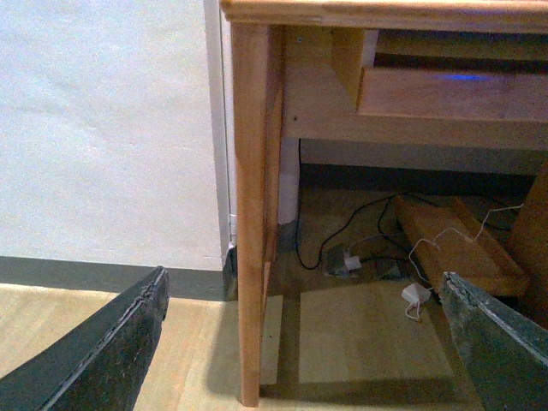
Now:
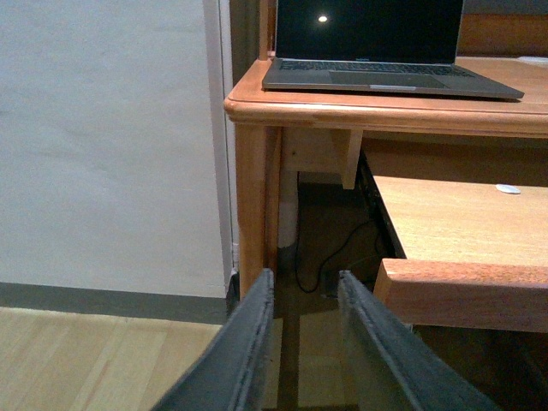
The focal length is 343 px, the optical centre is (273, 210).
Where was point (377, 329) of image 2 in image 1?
on the gripper
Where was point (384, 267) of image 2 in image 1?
moved
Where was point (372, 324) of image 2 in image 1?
on the gripper
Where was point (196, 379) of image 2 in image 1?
on the gripper
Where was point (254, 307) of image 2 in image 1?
on the gripper
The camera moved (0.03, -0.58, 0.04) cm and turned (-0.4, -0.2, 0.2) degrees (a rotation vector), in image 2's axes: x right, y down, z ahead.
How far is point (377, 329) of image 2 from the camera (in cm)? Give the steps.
In image 1: it moves with the camera, so can't triangulate
Depth: about 7.5 cm
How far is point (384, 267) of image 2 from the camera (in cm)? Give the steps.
In image 1: it moved, so can't triangulate
Depth: about 23.4 cm
